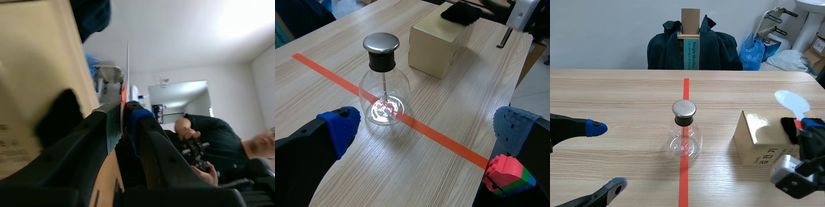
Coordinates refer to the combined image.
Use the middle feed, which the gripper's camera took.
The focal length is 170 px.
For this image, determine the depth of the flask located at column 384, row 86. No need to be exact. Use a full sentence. The z-distance from the camera to the flask located at column 384, row 86 is 26 centimetres.
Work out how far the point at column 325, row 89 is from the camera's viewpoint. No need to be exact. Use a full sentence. The distance between the lens and the point at column 325, row 89 is 37 centimetres.
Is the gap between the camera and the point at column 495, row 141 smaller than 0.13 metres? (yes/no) No.
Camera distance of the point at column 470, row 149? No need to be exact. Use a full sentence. The camera sees the point at column 470, row 149 at a depth of 30 centimetres.
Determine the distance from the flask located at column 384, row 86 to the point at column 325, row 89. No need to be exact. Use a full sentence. As the crow flies, the flask located at column 384, row 86 to the point at column 325, row 89 is 19 centimetres.
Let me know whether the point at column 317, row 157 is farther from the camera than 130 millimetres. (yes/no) No.
